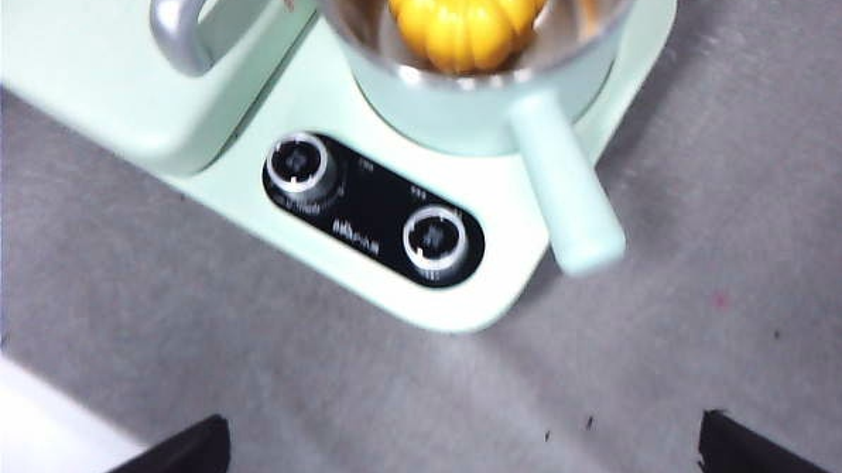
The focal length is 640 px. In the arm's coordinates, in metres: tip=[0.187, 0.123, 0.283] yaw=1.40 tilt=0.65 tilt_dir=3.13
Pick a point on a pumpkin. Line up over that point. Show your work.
Pumpkin: at (466, 2)
Going straight down, the gripper lands at: (511, 450)
Offset right in the image ≈ -0.017 m
Offset up in the image ≈ 0.213 m
Image right, in the arm's axes = (cos(yaw), sin(yaw)) = (cos(1.40), sin(1.40)) = (0.170, 0.985)
Image up, in the arm's axes = (-sin(yaw), cos(yaw)) = (-0.985, 0.170)
Move = offset right × image right + offset up × image up = -0.017 × (0.170, 0.985) + 0.213 × (-0.985, 0.170) = (-0.213, 0.019) m
Goal = tip + move = (0.187, 0.123) + (-0.213, 0.019) = (-0.026, 0.142) m
Length of the move = √((-0.213)² + 0.019²) = 0.214 m
Lined up before the move (within 0.02 m)? 0.214 ≥ 0.02, so no
